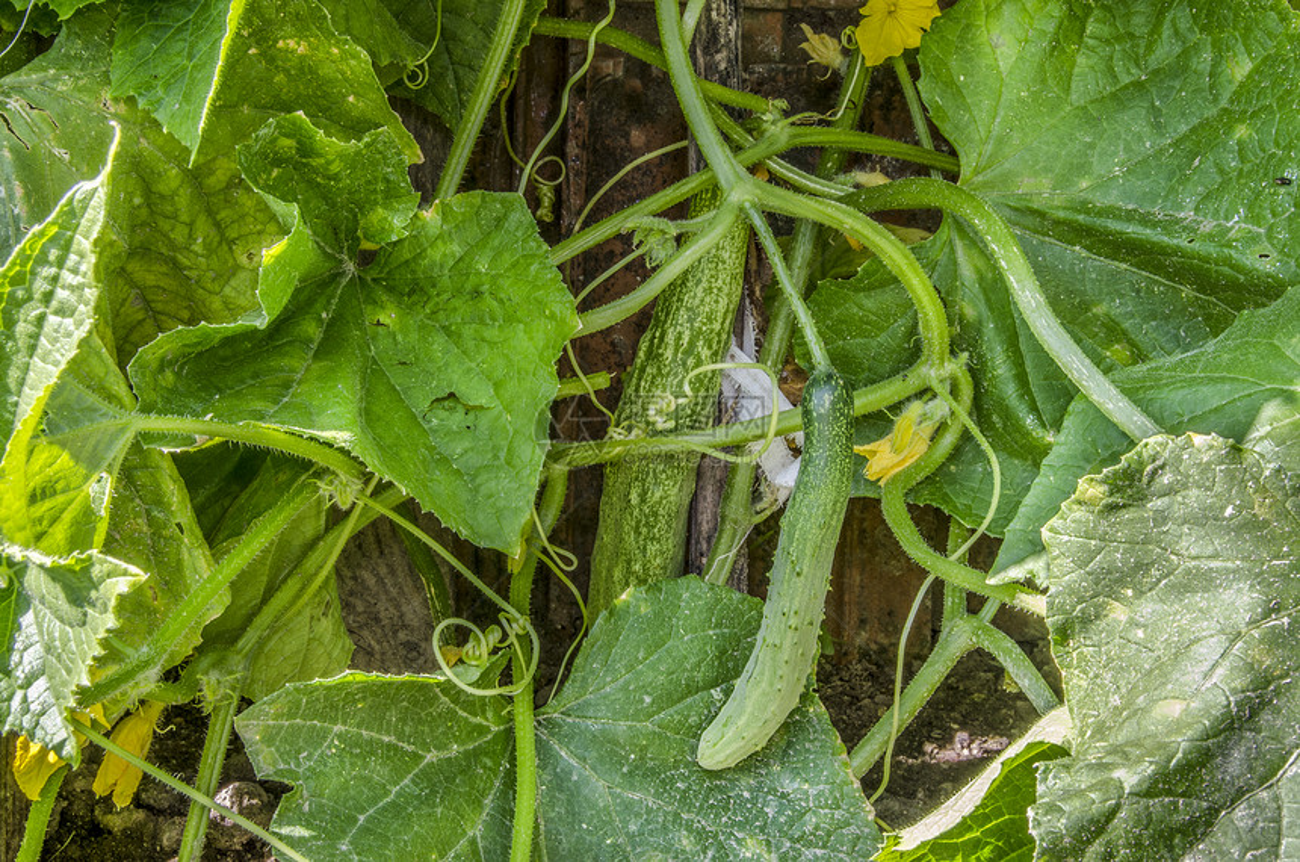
| the long green cucumber at (664, 412) vs the cucumber with spines at (792, 581) closest | the cucumber with spines |
| the surface at (97, 587) camera range | 520 millimetres |
| point-to-point distance the surface at (629, 569)–the yellow flower at (132, 743) | 238 millimetres |
| estimated depth of the yellow flower at (132, 743) | 680 millimetres |
| closest to lens, the surface at (1018, 59) or the surface at (1095, 738) | the surface at (1095, 738) |
| camera range to the large green leaf at (582, 755) | 659 millimetres |
